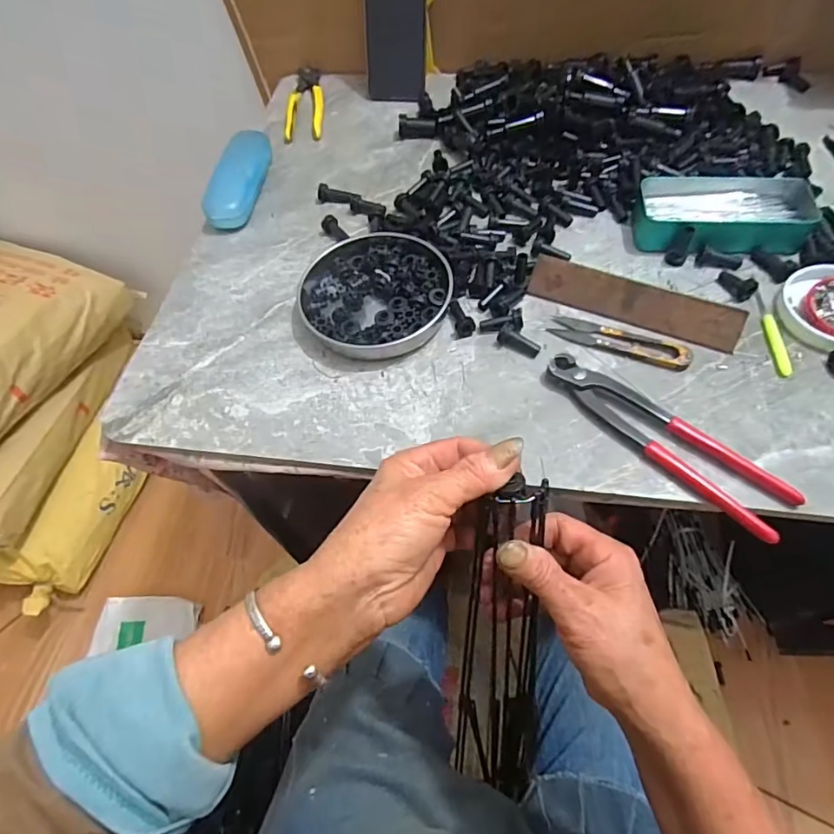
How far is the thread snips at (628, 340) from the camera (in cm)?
44.3
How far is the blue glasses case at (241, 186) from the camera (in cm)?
59.0
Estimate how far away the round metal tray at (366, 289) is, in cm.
48.1
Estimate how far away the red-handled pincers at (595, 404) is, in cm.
38.9
